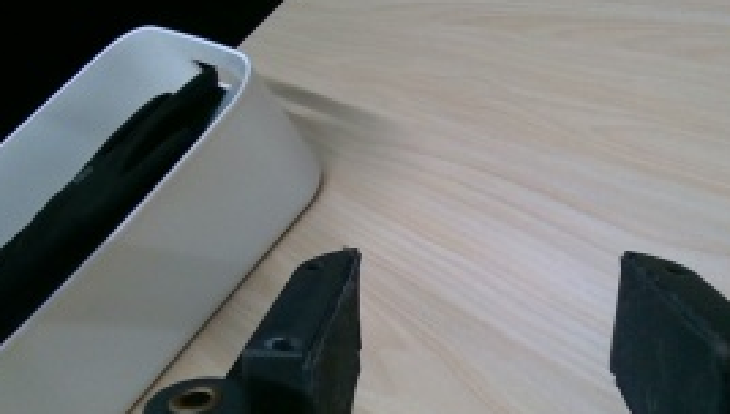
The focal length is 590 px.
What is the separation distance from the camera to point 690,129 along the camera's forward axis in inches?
11.64

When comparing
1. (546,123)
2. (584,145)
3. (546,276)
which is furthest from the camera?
(546,123)

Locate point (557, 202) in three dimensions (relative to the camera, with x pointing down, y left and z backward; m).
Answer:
(-0.002, -0.103, -0.309)

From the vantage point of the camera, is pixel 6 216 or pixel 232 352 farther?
pixel 6 216

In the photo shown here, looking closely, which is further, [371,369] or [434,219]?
[434,219]

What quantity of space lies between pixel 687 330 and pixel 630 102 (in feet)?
0.939

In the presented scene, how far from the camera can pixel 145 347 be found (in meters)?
0.351

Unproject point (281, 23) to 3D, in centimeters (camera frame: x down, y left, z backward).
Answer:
(-17.5, 7.7, -59.4)

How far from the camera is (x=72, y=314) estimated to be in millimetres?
310

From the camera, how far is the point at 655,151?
0.298 metres

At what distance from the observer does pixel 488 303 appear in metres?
0.291

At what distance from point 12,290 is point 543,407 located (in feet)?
0.866

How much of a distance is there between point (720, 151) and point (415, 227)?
16.7cm

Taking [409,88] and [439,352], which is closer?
[439,352]

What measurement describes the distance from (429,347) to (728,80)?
21.4 centimetres

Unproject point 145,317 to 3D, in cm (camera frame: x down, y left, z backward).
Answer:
(6.3, 12.2, -34.3)

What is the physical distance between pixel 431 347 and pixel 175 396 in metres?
0.234

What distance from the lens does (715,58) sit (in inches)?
12.45

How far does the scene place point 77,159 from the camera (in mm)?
480

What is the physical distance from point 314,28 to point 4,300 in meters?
0.350

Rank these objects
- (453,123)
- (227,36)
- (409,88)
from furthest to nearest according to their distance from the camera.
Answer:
(227,36) → (409,88) → (453,123)

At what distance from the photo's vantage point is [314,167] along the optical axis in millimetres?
400

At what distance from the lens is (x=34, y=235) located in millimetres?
328
